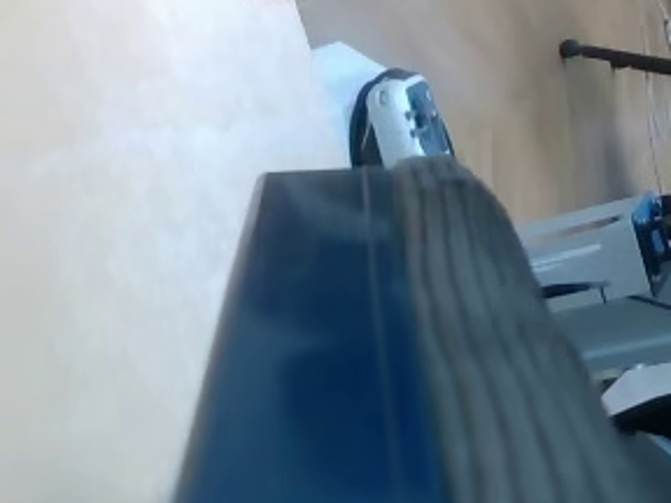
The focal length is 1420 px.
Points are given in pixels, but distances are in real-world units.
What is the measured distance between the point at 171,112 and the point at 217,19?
8.7cm

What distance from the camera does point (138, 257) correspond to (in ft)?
2.147

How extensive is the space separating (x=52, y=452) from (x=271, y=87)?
1.015 ft

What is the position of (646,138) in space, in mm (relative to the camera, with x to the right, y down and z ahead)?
(1016, -367, 4687)

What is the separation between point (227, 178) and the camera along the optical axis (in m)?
0.744

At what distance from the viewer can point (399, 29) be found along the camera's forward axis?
9.690ft

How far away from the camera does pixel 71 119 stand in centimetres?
63.2

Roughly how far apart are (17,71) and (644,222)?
78.1 centimetres

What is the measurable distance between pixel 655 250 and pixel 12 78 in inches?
31.39

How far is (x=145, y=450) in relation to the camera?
0.626 metres

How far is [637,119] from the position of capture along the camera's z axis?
15.124ft

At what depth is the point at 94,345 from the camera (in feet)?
1.996

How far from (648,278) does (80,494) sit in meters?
0.793

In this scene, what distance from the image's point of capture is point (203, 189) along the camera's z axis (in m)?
0.720

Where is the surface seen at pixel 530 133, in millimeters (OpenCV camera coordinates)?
(489, -294, 3603)

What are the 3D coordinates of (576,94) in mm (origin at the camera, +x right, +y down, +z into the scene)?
(681, -442, 4060)

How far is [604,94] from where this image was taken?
431.6 centimetres
